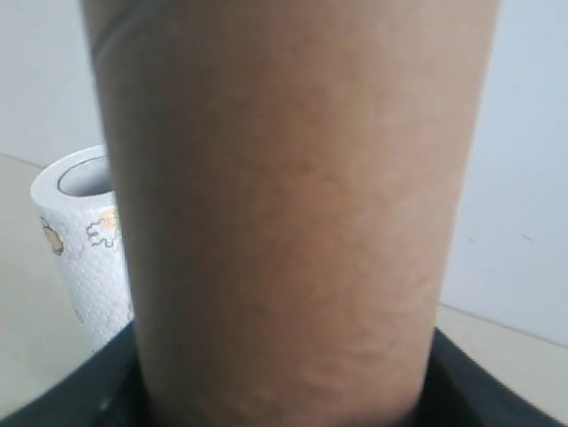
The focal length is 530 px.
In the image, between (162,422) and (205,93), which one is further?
(162,422)

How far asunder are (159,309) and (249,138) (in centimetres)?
3.0

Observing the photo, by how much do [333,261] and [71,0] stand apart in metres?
0.662

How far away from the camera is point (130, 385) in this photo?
0.087m

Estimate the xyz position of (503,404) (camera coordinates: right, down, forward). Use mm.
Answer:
(32, 28, 79)

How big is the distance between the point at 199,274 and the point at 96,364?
0.116 ft

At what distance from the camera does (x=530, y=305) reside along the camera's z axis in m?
0.500

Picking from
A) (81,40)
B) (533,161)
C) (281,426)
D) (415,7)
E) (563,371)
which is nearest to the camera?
(415,7)

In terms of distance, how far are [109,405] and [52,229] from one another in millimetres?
250

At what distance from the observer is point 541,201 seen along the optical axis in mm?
441

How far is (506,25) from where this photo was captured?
0.384m

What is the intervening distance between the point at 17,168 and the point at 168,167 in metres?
0.954

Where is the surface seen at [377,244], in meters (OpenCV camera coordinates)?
(0.011, 0.004, 0.064)

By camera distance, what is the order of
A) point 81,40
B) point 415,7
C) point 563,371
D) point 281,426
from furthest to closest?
point 81,40
point 563,371
point 281,426
point 415,7

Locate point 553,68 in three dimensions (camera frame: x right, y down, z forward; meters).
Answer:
(0.192, -0.103, 0.381)

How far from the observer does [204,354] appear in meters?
0.071

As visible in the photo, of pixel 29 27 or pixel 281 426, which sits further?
pixel 29 27

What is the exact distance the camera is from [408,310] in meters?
0.073

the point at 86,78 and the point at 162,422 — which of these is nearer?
the point at 162,422

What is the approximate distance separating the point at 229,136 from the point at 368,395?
0.142 ft

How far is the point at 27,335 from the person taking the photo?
565 millimetres

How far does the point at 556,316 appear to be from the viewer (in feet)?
1.609

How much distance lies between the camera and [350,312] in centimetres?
6.7
